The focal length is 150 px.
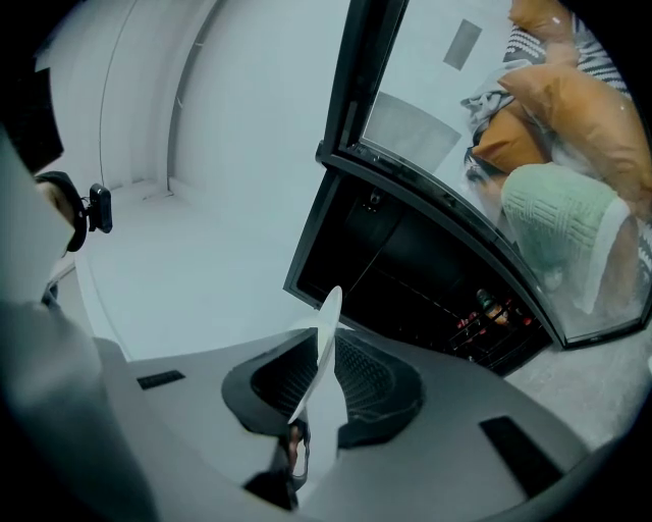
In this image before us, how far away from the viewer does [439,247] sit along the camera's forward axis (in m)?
0.50

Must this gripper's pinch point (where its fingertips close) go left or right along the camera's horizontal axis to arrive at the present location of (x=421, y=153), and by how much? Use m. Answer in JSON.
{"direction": "right", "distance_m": 0.125}

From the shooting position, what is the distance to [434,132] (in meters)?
0.13

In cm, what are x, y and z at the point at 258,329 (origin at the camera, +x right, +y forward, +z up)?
(-28.5, 58.4, -30.8)

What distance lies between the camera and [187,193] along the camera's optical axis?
0.97 metres

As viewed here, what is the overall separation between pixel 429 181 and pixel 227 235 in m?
1.11

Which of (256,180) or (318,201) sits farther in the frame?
(256,180)

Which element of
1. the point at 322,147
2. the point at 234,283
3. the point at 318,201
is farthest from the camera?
the point at 234,283

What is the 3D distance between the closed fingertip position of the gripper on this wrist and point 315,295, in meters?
0.30

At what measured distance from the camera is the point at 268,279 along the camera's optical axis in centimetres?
79.9

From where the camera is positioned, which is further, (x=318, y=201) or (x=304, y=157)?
(x=304, y=157)

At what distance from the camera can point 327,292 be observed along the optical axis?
16.62 inches

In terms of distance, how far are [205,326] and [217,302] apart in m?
0.13

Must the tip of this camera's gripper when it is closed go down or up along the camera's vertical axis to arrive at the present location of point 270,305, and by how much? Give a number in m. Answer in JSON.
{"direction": "down", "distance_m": 0.178}

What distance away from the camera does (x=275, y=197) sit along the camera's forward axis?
0.77 metres

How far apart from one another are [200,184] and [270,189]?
67.2 centimetres

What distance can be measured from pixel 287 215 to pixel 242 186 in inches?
13.50

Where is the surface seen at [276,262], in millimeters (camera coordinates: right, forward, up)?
(-303, 921, -34)

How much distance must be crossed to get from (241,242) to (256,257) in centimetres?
17.1

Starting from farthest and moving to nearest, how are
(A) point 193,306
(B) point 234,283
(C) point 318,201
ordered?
(B) point 234,283 → (A) point 193,306 → (C) point 318,201

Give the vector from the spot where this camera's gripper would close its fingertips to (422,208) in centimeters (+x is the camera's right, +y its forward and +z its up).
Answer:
(13.2, 6.9, 11.6)

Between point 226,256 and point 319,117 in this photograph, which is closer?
point 319,117

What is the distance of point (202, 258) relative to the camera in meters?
0.72

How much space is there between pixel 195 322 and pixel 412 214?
923 mm

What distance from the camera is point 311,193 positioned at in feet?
2.31

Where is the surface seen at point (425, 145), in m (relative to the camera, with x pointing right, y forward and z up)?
(0.120, 0.142, 0.135)

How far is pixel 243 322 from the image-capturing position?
579 millimetres
